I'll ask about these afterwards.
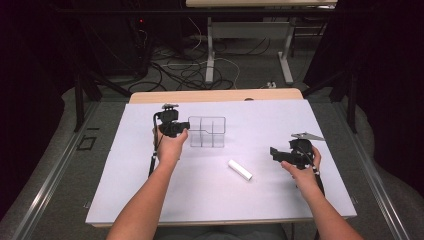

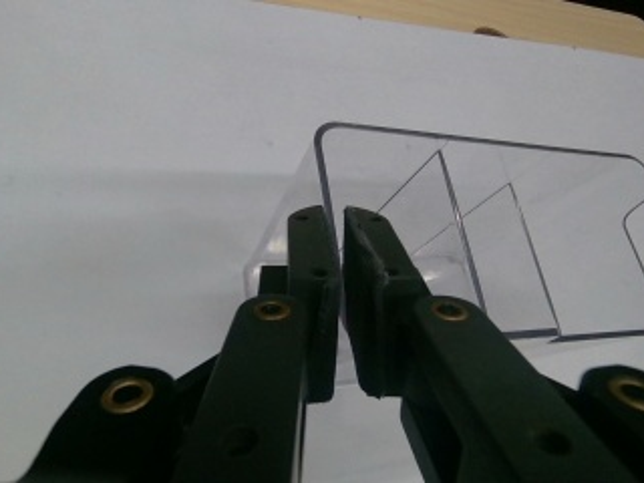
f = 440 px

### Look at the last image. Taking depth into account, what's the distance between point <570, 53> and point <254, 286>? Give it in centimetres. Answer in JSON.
{"value_cm": 34.8}

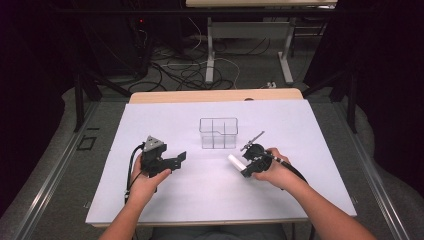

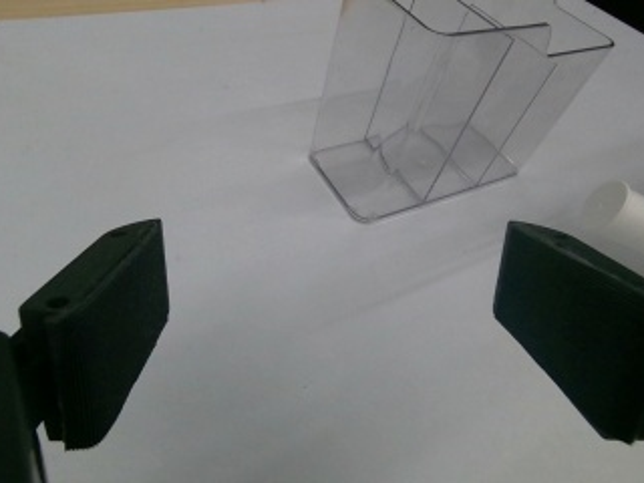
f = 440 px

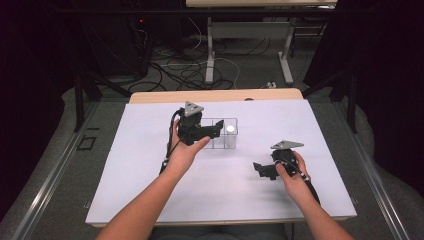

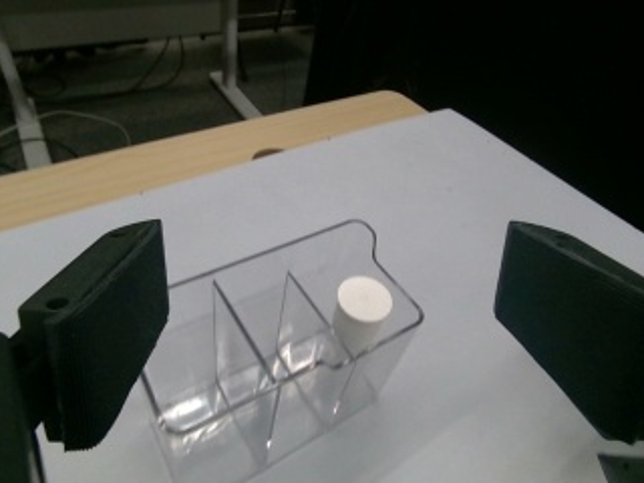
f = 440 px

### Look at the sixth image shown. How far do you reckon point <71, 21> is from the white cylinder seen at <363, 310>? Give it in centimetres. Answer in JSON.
{"value_cm": 155.7}

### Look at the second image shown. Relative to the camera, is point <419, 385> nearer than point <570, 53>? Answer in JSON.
{"value": true}

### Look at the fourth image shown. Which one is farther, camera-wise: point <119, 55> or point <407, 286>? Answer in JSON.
{"value": "point <119, 55>"}

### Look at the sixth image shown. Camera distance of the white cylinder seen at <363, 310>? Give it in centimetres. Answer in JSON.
{"value_cm": 20.4}

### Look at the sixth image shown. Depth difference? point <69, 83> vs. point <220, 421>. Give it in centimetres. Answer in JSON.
{"value_cm": 148.3}

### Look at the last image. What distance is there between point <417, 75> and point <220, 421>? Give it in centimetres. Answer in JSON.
{"value_cm": 117.0}

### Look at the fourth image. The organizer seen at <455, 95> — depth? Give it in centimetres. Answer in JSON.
{"value_cm": 18.0}

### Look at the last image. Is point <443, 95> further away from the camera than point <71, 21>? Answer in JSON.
{"value": false}

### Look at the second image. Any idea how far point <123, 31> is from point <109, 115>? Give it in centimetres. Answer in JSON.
{"value_cm": 5.9}

